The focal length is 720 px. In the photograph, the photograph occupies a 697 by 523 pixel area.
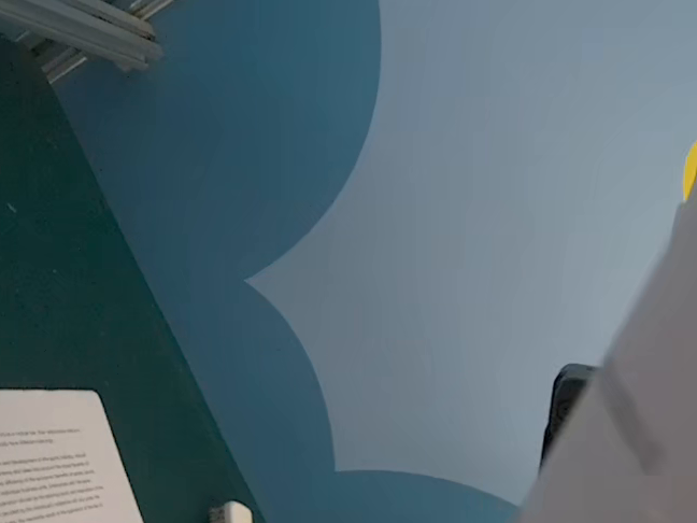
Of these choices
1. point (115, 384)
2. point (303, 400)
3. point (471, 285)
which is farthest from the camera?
point (303, 400)

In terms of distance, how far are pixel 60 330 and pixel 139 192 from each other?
224mm

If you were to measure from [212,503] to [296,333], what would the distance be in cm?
18.6

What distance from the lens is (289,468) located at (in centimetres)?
77.6

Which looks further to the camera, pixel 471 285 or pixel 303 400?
pixel 303 400

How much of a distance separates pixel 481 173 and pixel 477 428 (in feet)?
0.771

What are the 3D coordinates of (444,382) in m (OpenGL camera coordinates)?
(0.101, -0.120, -0.733)

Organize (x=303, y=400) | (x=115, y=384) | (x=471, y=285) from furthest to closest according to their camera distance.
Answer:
(x=303, y=400), (x=471, y=285), (x=115, y=384)

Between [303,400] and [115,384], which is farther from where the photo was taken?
[303,400]

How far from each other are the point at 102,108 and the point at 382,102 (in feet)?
0.908

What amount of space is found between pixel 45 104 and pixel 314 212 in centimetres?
24.8

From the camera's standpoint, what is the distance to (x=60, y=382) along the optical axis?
0.568 meters

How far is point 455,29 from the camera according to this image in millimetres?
708

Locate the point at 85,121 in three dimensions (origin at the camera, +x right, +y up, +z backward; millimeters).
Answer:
(-253, 116, -792)

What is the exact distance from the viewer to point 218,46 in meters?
0.759

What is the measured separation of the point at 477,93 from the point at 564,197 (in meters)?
0.119

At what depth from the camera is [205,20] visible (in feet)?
2.493

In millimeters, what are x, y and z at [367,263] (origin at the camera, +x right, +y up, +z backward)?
(22, -9, -742)

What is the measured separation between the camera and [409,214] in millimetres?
730

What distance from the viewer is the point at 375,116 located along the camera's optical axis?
731mm

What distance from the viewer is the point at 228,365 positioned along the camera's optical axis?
2.563ft

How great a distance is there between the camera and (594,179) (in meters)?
0.687
